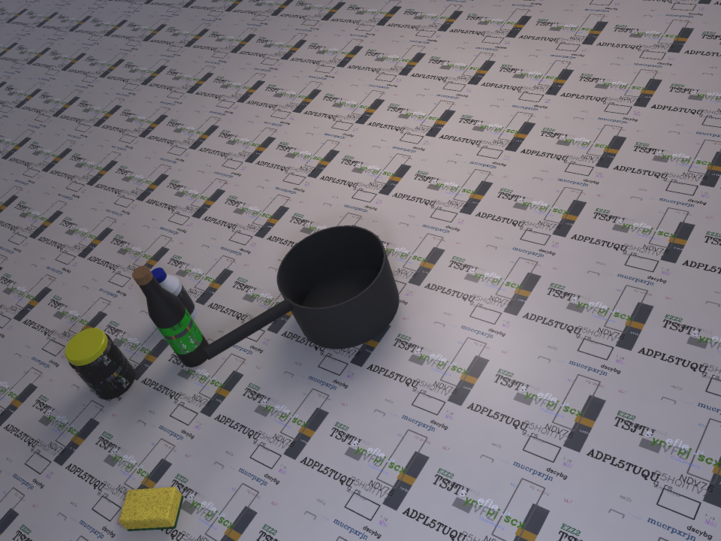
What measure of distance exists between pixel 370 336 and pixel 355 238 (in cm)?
19.2

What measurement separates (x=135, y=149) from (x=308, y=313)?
0.96m

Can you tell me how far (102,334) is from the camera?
1.42 metres

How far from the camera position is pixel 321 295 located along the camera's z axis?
4.933ft

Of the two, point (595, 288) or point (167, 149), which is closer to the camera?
point (595, 288)

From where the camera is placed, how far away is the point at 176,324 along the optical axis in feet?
4.57

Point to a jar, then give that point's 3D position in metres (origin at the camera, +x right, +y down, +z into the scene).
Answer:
(100, 363), at (-0.463, 0.165, 1.404)

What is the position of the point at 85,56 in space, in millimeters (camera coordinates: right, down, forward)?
(-889, -690, 2549)

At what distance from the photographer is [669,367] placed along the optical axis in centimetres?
120.0

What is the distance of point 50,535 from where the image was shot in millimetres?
1299

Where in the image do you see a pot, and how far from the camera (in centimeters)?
[328,282], 152.2 centimeters

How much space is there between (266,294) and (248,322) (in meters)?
0.23

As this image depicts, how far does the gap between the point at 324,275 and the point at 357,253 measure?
0.267ft

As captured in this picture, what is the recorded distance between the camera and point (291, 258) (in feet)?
4.76

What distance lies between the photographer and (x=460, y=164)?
166.4 centimetres

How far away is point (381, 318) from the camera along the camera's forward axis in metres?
1.39

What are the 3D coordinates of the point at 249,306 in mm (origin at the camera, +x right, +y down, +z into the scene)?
(-216, 71, 1542)

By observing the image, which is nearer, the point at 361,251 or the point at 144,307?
the point at 361,251

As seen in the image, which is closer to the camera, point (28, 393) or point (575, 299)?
point (575, 299)
